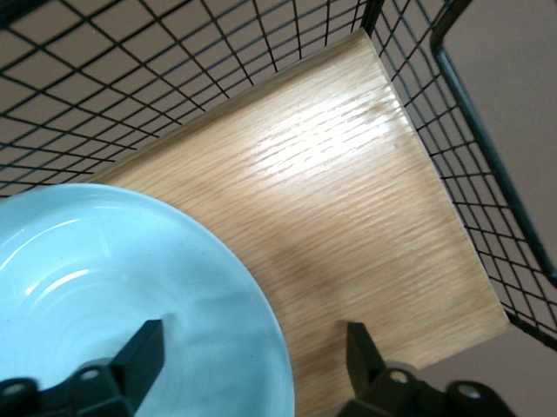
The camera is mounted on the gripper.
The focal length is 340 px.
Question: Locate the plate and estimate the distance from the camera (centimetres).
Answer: (131,287), 15.8 cm

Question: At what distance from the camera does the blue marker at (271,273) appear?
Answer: no blue marker in this image

